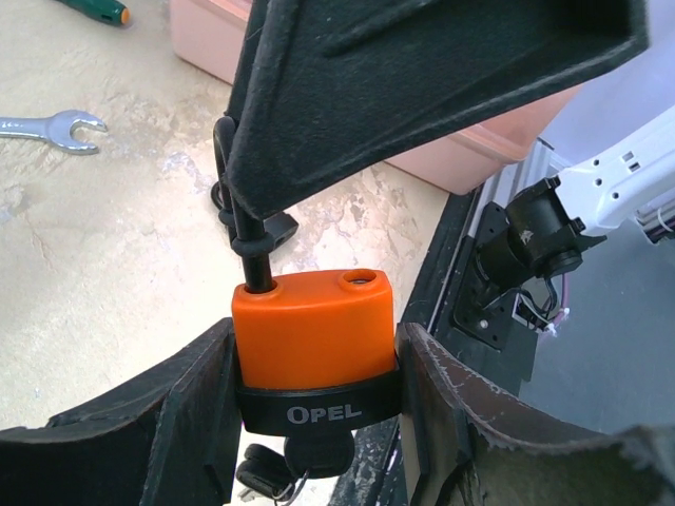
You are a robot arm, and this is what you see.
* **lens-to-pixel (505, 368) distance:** 0.489 m
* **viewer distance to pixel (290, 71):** 0.085 m
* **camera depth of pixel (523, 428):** 0.065 m
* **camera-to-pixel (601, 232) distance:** 0.401 m
